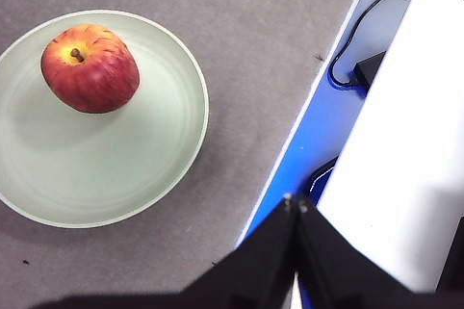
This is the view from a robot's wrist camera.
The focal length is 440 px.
how wide would u say the apple at (90, 68) is
Answer: Around 2.6 inches, I'd say.
what is distance of the white base plate at (461, 140) to the camera
Answer: Roughly 16.9 inches.
Estimate the distance between the camera and the apple at (90, 68).
Answer: About 13.1 inches.
